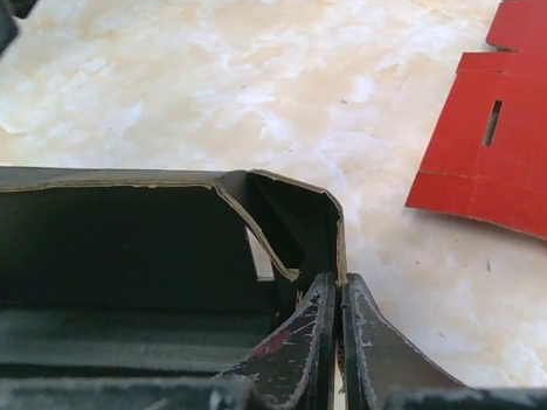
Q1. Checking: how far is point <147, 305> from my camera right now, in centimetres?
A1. approximately 20.1 cm

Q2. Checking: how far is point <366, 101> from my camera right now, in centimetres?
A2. approximately 28.7 cm

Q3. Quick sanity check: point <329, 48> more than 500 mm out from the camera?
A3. no

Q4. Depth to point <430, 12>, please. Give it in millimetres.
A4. approximately 334 mm

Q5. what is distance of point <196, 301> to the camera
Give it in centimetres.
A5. approximately 19.3 cm

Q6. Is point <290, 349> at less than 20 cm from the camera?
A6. yes

